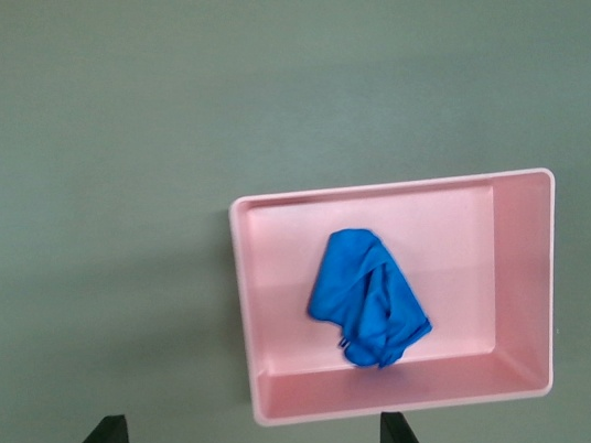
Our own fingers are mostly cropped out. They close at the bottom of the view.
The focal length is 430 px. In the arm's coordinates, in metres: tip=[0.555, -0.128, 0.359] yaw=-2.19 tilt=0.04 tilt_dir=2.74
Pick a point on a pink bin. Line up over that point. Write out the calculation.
Pink bin: at (470, 239)
Going straight down, the gripper lands at: (268, 269)
Error right in the picture: about 0.248 m
Error up in the picture: about 0.034 m
Picture right, in the arm's axes = (cos(yaw), sin(yaw)) = (cos(-2.19), sin(-2.19)) = (-0.580, -0.814)
Picture up, in the arm's axes = (-sin(yaw), cos(yaw)) = (0.814, -0.580)
Move = error right * picture right + error up * picture up = 0.248 * (-0.580, -0.814) + 0.034 * (0.814, -0.580) = (-0.116, -0.222) m
Target = tip + move = (0.555, -0.128) + (-0.116, -0.222) = (0.439, -0.350) m
Distance to move = sqrt((-0.116)^2 + (-0.222)^2) = 0.250 m
Lined up before moving (within 0.02 m)? 0.250 >= 0.02, so no
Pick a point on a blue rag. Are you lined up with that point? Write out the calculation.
Blue rag: at (362, 294)
Going straight down, the gripper lands at: (268, 269)
Error right in the picture: about 0.109 m
Error up in the picture: about -0.025 m
Picture right, in the arm's axes = (cos(yaw), sin(yaw)) = (cos(-2.19), sin(-2.19)) = (-0.580, -0.814)
Picture up, in the arm's axes = (-sin(yaw), cos(yaw)) = (0.814, -0.580)
Move = error right * picture right + error up * picture up = 0.109 * (-0.580, -0.814) + (-0.025) * (0.814, -0.580) = (-0.084, -0.074) m
Target = tip + move = (0.555, -0.128) + (-0.084, -0.074) = (0.471, -0.202) m
Distance to move = sqrt((-0.084)^2 + (-0.074)^2) = 0.112 m
Lined up (within 0.02 m)? 0.112 >= 0.02, so no
